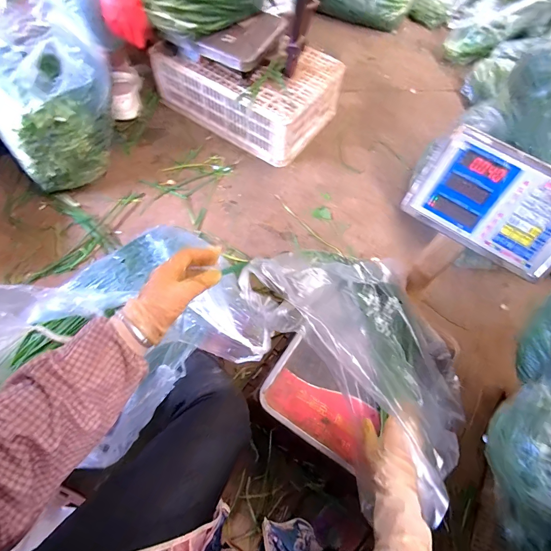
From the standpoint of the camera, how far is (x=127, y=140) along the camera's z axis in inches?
45.86

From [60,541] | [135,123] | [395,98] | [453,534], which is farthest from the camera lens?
[395,98]

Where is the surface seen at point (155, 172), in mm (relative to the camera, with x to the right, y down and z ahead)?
(-395, -336, 1085)

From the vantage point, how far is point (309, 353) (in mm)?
625

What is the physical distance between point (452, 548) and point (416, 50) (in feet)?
6.009

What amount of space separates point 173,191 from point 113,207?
0.618ft

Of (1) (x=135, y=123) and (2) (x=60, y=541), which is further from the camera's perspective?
(1) (x=135, y=123)

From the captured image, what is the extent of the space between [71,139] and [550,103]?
1.174m

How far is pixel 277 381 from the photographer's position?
60.2 centimetres

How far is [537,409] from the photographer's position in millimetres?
375

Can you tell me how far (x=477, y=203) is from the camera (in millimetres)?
508

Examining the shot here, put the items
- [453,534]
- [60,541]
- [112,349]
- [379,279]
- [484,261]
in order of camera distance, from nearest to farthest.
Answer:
[112,349] → [60,541] → [379,279] → [453,534] → [484,261]

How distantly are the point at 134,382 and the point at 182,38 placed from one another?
1.042 meters

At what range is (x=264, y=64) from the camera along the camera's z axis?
1080 mm

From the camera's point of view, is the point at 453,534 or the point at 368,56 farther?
the point at 368,56

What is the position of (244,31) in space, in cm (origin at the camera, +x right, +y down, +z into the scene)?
(-9.9, -79.2, 108.3)

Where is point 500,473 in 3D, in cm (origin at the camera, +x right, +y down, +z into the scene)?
(27.7, 24.5, 39.4)

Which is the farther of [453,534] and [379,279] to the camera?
[453,534]

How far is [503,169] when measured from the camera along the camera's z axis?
1.590 ft

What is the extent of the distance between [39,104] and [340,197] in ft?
2.961

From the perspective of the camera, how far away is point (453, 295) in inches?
37.58

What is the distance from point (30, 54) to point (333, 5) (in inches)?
51.01

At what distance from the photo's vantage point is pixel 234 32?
106.8cm
